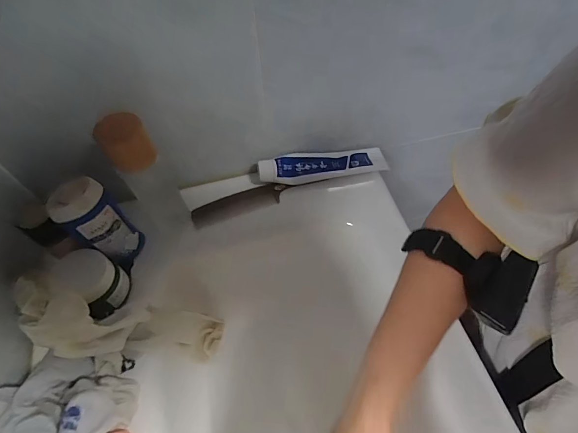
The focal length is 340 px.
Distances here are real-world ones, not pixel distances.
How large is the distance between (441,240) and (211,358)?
357 mm

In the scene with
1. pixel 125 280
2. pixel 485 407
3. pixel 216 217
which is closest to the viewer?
pixel 485 407

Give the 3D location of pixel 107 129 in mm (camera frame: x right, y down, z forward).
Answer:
(-169, -82, 336)

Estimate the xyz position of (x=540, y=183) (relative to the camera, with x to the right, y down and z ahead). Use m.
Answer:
(0.180, -0.024, 0.230)

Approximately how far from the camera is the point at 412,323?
0.286 m

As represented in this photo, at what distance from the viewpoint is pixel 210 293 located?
503 millimetres

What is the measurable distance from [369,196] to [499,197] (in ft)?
0.811

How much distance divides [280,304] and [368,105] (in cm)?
31.6

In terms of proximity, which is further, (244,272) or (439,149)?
(439,149)

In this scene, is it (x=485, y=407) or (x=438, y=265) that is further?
(x=485, y=407)

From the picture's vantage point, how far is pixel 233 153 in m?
0.489

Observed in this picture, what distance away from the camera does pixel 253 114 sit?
0.442 metres

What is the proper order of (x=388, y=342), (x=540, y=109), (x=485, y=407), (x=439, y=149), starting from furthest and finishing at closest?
(x=439, y=149)
(x=485, y=407)
(x=388, y=342)
(x=540, y=109)

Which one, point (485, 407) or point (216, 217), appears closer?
point (485, 407)

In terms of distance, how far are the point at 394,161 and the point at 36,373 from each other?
0.547 meters

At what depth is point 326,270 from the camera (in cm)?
50.7

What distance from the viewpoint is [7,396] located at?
330mm

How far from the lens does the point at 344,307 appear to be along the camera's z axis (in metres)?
0.507

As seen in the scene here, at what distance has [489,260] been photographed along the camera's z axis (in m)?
0.282

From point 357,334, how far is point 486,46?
453mm

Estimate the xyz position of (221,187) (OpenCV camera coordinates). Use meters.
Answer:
(-0.098, -0.044, 0.514)

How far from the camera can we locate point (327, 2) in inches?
13.58

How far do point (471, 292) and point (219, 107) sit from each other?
34.7 cm
